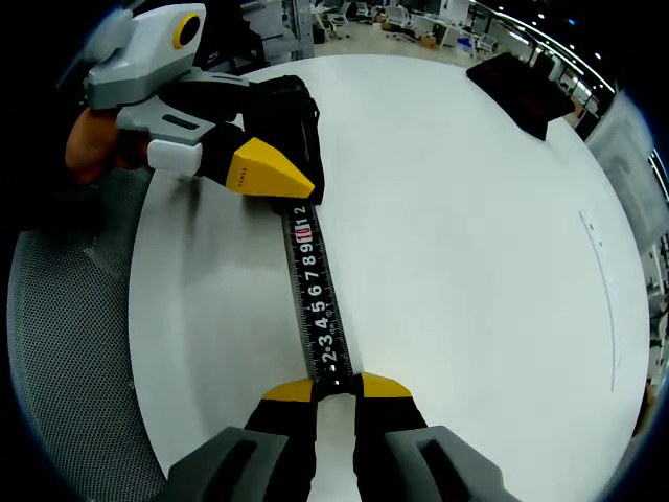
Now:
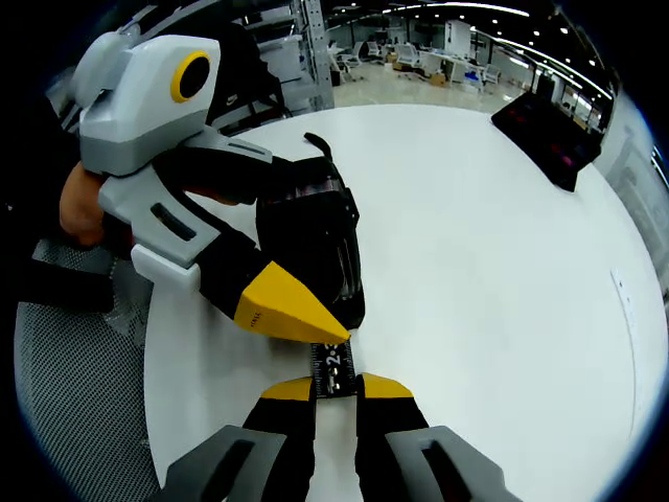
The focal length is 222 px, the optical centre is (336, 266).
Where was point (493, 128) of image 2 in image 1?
[468, 80]
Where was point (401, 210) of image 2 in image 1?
[367, 129]
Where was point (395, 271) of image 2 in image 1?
[359, 171]
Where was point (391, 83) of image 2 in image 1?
[378, 42]
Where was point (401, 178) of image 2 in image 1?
[370, 107]
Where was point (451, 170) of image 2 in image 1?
[417, 104]
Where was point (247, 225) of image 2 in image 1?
hidden
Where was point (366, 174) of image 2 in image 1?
[338, 104]
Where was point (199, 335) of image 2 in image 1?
[183, 239]
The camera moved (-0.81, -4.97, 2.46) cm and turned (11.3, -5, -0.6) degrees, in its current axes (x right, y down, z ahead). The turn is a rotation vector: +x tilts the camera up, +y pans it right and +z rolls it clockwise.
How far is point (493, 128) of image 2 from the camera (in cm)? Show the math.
Same point in image 1: (468, 80)
Lens distortion: too large to triangulate
Depth ≈ 29.4 cm
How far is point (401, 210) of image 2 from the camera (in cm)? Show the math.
Same point in image 1: (367, 129)
Lens distortion: too large to triangulate
Depth ≈ 19.2 cm
